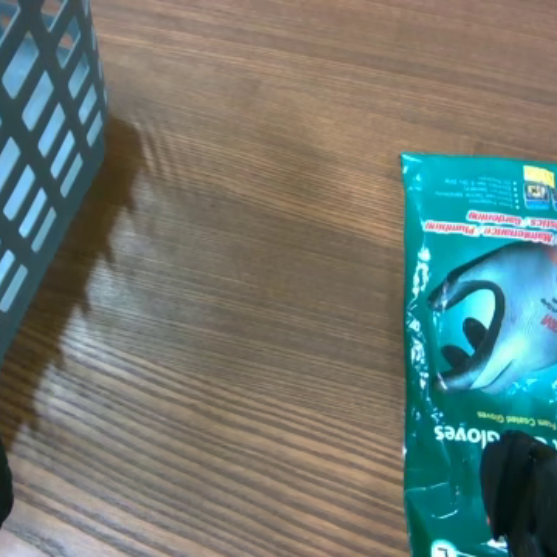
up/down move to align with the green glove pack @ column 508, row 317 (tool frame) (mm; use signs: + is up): -81
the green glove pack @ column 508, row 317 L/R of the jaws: right
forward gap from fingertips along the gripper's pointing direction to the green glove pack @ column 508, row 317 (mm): 192
